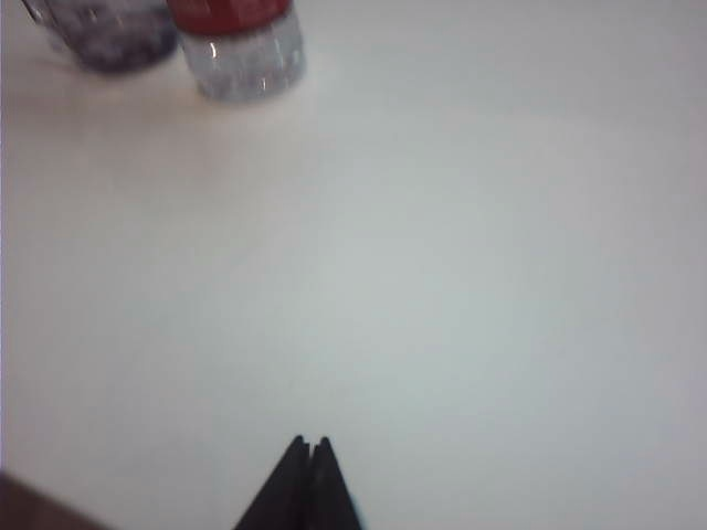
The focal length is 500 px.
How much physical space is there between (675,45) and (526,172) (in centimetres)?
13.4

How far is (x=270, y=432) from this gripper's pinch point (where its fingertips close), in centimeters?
6.5

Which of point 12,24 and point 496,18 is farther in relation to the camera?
point 12,24

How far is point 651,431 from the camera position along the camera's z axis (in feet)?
0.476

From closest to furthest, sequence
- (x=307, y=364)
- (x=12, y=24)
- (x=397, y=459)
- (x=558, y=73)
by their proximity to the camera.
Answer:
(x=397, y=459) < (x=307, y=364) < (x=558, y=73) < (x=12, y=24)

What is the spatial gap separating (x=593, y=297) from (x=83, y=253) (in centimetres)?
20.2

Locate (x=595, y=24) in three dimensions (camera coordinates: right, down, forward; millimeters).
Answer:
(135, -137, 289)

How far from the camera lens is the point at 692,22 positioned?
11.11 inches

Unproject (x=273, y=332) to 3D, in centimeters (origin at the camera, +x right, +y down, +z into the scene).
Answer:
(-3.1, 2.5, 17.9)

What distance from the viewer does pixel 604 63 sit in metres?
0.263

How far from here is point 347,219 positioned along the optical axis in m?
0.210

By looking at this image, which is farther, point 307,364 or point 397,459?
point 307,364

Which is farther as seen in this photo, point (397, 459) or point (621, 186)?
point (621, 186)

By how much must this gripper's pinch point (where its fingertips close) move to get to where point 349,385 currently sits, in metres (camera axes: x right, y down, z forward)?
(0.006, 0.003, 0.067)

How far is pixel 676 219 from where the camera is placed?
19.3cm

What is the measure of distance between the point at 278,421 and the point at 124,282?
91mm

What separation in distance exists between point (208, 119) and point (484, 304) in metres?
0.178

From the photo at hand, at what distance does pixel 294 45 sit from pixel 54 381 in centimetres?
19.5

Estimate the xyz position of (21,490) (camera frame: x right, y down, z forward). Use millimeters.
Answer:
(-103, 69, 152)

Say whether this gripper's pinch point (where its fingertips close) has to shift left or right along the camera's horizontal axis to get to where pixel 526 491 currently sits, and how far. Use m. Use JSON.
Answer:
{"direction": "right", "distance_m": 0.055}

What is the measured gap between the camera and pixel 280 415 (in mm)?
159

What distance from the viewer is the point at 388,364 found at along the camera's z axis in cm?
16.6

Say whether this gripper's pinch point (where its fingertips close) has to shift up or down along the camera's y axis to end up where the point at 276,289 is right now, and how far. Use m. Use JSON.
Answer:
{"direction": "up", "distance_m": 0.027}

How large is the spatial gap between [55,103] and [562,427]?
31.1 centimetres

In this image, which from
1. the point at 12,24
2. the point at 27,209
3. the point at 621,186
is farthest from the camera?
the point at 12,24

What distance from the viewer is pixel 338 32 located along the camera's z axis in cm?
31.3

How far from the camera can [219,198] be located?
226mm
